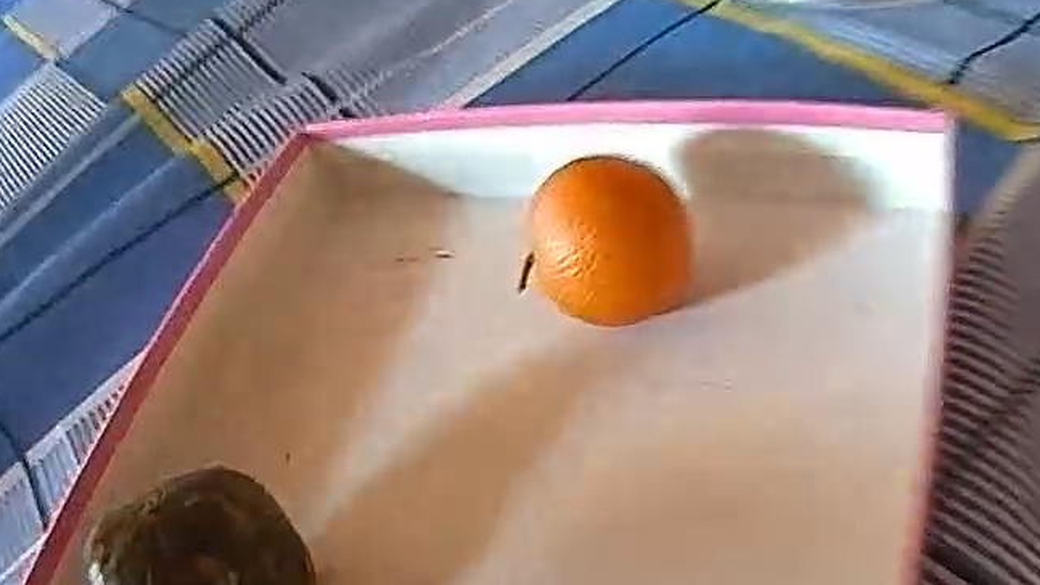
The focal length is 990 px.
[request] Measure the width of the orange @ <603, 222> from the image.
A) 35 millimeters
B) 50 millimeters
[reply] A) 35 millimeters
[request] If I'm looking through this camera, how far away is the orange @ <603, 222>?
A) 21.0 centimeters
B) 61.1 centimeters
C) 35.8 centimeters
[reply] A) 21.0 centimeters
